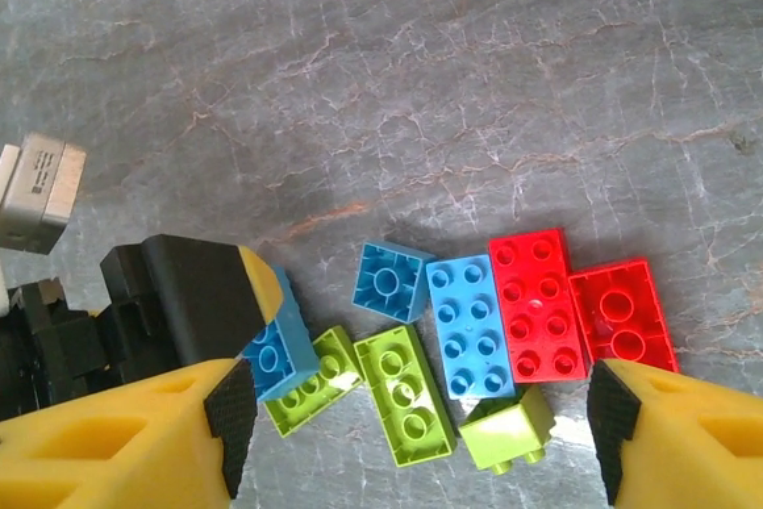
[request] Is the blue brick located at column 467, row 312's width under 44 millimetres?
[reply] Yes
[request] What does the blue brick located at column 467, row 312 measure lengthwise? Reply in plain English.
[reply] My estimate is 62 millimetres.
